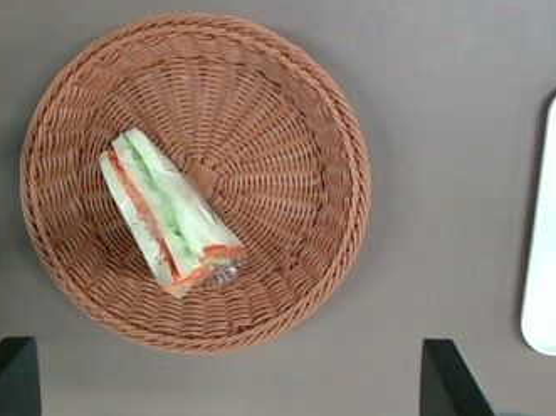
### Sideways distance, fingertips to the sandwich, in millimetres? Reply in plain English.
It comes to 76 mm to the left.

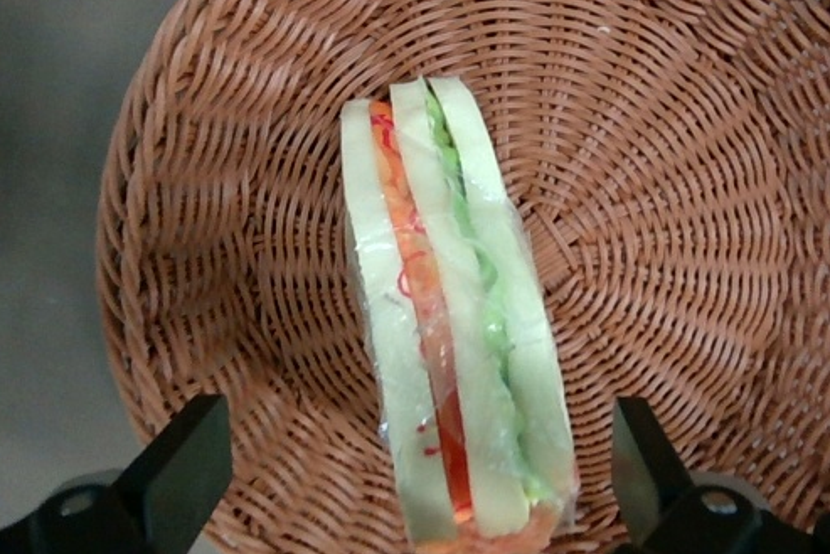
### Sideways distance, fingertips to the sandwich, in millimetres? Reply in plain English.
It comes to 7 mm to the right.

